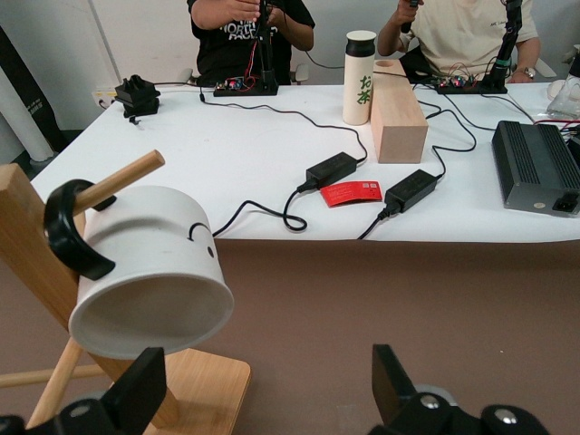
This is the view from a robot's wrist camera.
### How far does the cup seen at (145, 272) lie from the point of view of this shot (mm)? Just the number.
188

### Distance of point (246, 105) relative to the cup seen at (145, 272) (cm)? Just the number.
90.4

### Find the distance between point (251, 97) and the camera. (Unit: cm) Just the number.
105.5

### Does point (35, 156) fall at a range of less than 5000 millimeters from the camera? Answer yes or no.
yes

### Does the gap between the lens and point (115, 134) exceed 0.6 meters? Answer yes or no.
yes

